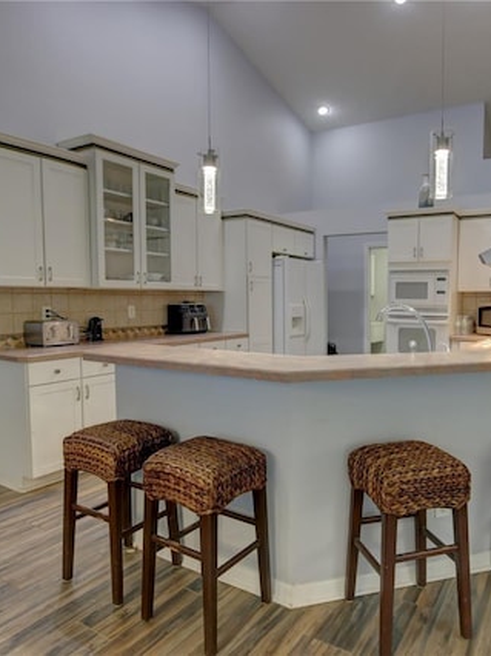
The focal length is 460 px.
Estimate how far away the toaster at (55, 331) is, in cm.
341.6
